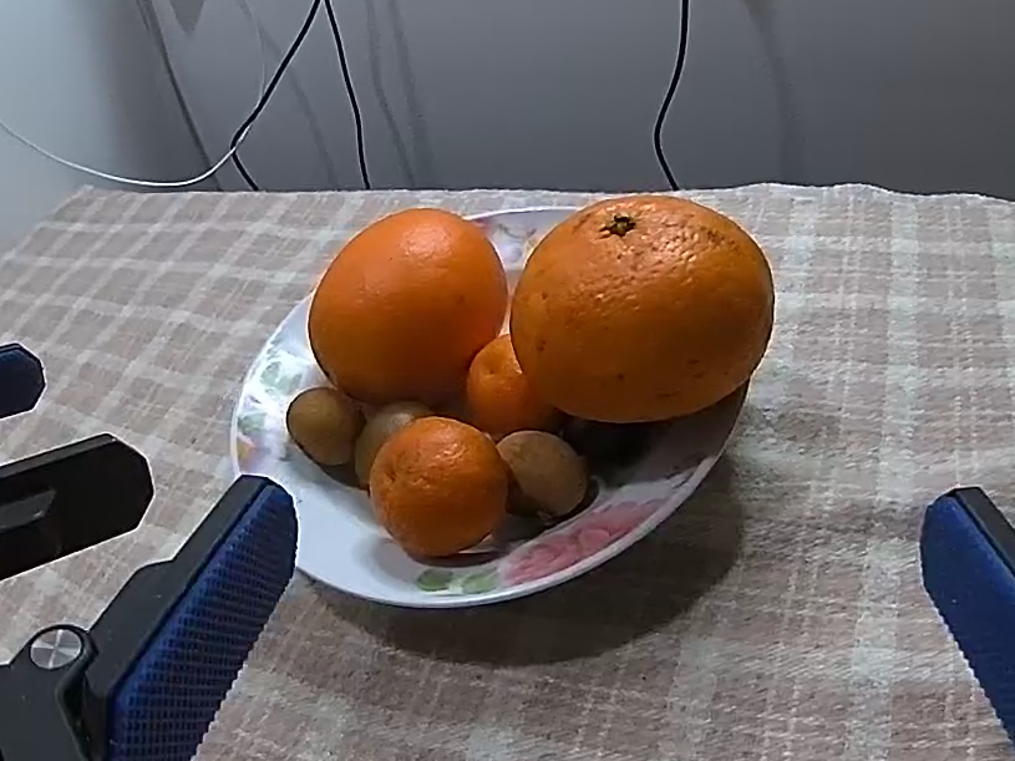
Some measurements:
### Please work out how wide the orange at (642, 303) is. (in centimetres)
Around 6.9 cm.

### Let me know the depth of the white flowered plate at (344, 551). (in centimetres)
Around 20.5 cm.

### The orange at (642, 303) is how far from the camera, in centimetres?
Around 18.8 cm.

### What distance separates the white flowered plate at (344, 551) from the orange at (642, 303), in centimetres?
Around 11.4 cm.

